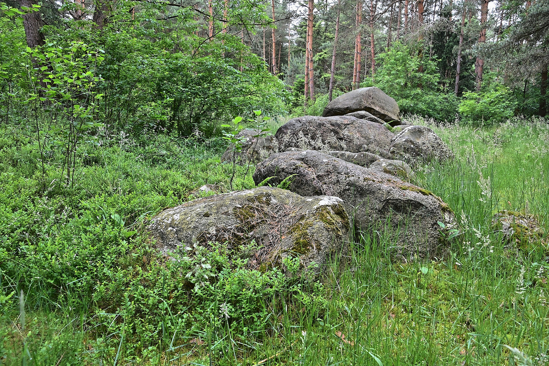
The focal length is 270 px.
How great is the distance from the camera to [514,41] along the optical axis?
9.80 m

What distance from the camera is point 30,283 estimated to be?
2006mm

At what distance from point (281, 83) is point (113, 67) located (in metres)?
5.12

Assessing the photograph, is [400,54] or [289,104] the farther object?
[400,54]

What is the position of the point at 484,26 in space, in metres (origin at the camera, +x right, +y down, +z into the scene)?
(9.78, -7.28, 12.51)

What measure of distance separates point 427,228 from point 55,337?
3.03 metres

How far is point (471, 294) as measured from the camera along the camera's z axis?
6.42 ft

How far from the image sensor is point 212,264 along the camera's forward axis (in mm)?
2121

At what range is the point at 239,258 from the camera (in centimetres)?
213

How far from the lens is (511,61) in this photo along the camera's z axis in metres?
10.0

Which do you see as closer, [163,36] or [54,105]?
[54,105]

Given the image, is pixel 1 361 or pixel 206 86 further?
pixel 206 86

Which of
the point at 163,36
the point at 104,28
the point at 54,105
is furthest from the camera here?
the point at 163,36

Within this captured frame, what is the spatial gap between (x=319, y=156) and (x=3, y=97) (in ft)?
24.6

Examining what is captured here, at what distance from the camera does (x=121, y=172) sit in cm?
417

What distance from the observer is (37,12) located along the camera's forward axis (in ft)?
21.8

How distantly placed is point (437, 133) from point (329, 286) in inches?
370

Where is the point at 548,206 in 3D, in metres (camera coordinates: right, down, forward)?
(2.99, 0.25, 2.93)

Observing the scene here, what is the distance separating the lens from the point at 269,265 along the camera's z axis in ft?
7.25

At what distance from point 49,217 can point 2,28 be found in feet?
27.1

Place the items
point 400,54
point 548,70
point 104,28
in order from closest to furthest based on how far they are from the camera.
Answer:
point 104,28, point 548,70, point 400,54

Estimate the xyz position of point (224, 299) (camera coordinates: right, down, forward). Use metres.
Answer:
(-0.36, 0.84, 1.93)

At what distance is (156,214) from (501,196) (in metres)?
4.39
